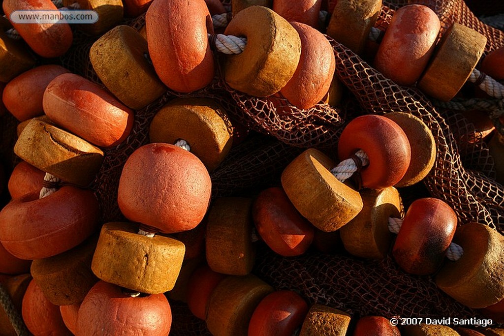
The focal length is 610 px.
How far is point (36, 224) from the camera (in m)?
0.786
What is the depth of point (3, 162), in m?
1.067
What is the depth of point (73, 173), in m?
0.826
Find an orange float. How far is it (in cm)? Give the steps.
Location: (165, 188)
Endpoints: (122, 170), (207, 206)
Apparent size = sqrt((207 - 122)^2 + (206 - 170)^2) = 92 px
True size ≈ 11.5 cm
Depth = focal length * true size / apparent size = 610 * 11.5 / 92 = 76.2 cm
